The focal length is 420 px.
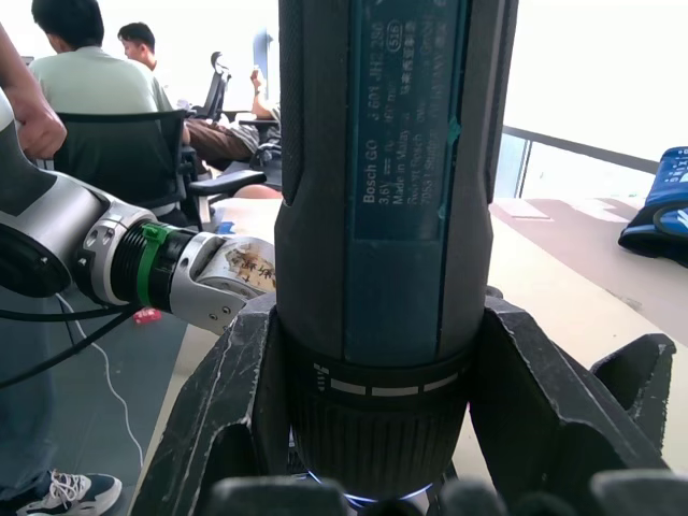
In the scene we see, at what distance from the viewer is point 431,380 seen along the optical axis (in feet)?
0.234

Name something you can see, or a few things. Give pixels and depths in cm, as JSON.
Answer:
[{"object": "table", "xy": [560, 282], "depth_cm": 42.8}]

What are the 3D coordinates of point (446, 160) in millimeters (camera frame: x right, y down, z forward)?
(15, -13, 60)

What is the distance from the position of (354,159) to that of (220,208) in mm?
587

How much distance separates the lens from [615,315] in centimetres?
36.9

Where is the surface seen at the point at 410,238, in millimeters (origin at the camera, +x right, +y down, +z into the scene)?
(10, -2, 63)

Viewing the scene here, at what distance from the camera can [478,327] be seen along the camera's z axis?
7.5cm

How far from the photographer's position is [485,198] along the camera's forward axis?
0.212 ft

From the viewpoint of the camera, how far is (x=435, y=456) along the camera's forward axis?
82 millimetres

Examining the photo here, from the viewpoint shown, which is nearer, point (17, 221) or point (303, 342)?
point (303, 342)

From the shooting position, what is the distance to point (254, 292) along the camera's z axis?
0.823ft

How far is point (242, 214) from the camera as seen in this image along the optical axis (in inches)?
23.38

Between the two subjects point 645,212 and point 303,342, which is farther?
point 645,212

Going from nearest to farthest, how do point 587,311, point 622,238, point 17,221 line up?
1. point 17,221
2. point 587,311
3. point 622,238

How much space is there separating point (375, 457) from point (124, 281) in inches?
9.11

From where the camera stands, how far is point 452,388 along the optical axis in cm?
7.5

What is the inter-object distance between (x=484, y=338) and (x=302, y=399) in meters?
0.035

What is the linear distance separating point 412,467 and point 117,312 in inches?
10.14
